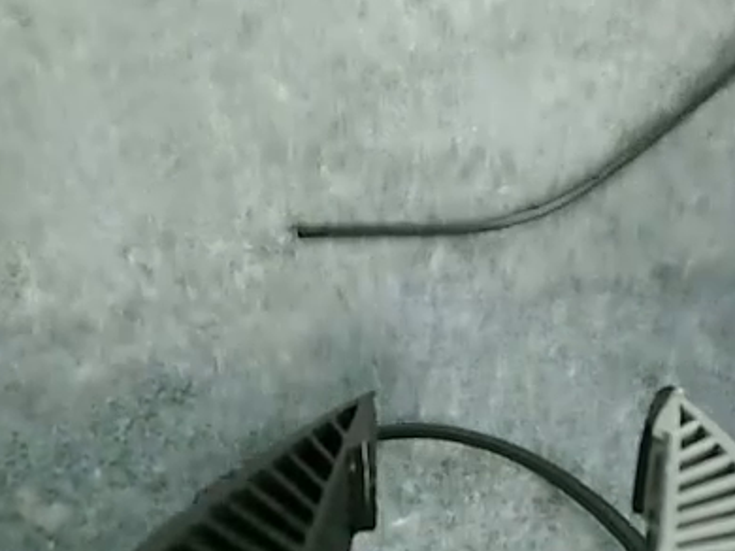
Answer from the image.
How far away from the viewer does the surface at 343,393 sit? 19cm
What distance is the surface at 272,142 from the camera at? 22cm
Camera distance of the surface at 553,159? 21cm
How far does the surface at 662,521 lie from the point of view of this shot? 9cm
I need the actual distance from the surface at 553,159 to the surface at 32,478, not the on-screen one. 14cm
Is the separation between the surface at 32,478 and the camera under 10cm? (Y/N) N
